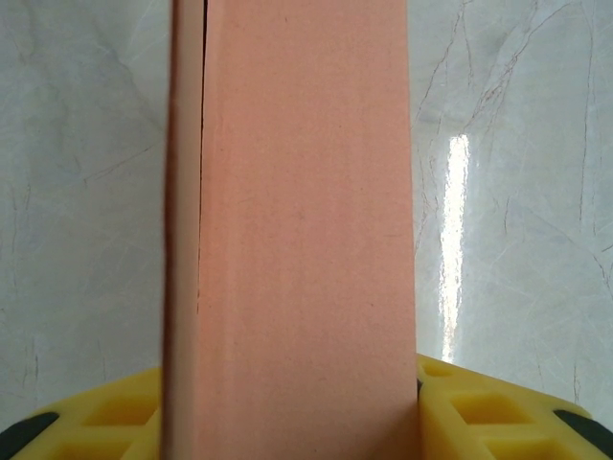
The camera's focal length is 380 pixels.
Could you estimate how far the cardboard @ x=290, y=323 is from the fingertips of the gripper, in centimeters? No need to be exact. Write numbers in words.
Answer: three centimetres
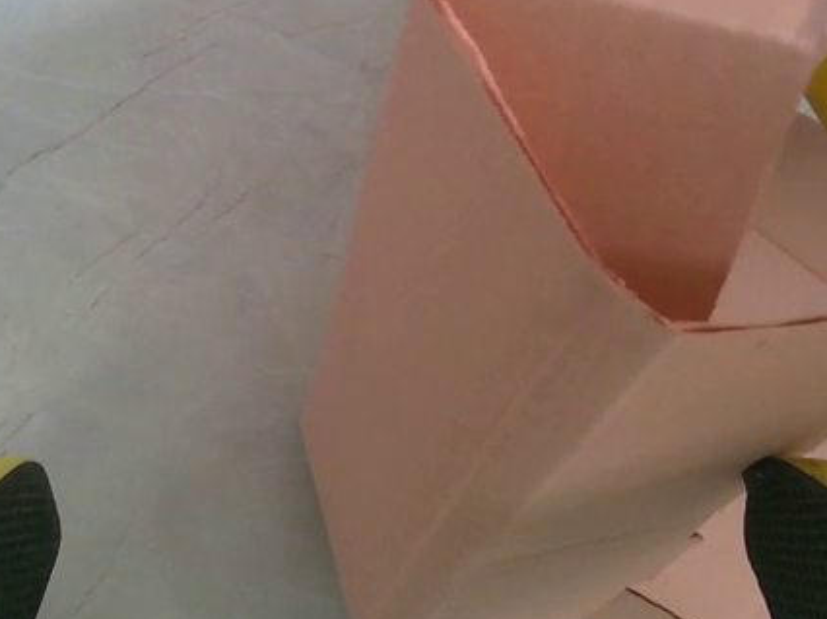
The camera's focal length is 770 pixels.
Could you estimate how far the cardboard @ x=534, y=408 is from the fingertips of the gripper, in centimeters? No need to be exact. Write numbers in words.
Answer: three centimetres
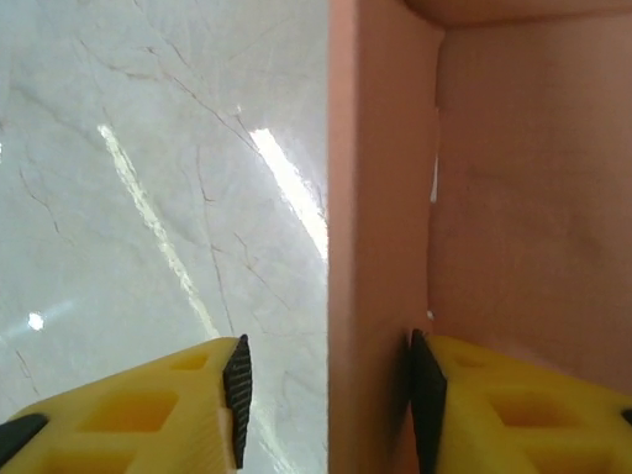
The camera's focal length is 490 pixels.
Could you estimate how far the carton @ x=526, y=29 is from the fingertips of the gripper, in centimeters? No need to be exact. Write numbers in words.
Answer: eight centimetres
